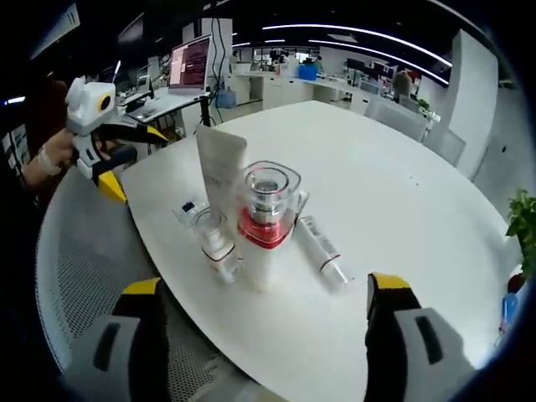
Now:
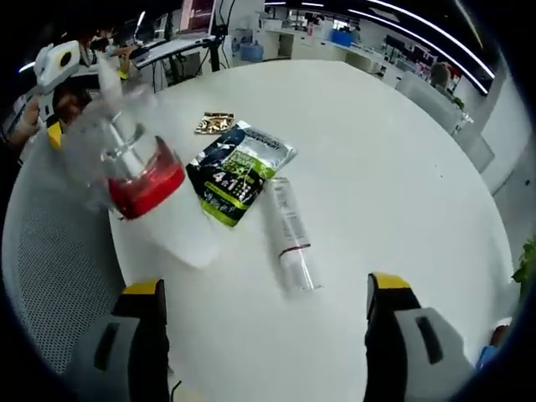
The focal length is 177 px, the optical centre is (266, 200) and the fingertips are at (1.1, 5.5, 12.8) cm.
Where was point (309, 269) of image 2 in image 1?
[342, 272]
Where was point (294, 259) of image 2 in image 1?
[332, 266]
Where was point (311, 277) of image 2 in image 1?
[345, 276]
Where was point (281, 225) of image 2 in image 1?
[318, 247]
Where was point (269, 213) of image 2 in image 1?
[305, 242]
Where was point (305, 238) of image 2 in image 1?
[335, 252]
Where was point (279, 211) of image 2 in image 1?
[313, 238]
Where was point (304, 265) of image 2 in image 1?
[339, 269]
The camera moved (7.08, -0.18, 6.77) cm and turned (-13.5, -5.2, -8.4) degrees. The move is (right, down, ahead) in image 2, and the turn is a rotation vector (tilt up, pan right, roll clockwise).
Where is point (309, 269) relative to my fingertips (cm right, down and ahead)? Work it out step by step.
Same point in image 1: (342, 272)
Lens distortion: too large to triangulate
Estimated depth ~ 14.3 cm
Right of the camera ~ 3.8 cm
Down from the camera ~ 6.0 cm
Offset = (right, down, depth) - fingertips = (3.8, 6.0, 14.3) - (1.1, 5.5, 12.8) = (2.7, 0.5, 1.5) cm
Between the fingers? no
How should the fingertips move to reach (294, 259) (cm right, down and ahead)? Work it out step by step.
Same point in image 1: (332, 266)
Lens distortion: too large to triangulate
Estimated depth ~ 14.8 cm
Right of the camera ~ 2.5 cm
Down from the camera ~ 5.2 cm
Offset = (right, down, depth) - fingertips = (2.5, 5.2, 14.8) - (1.1, 5.5, 12.8) = (1.4, -0.3, 2.0) cm
Between the fingers? no
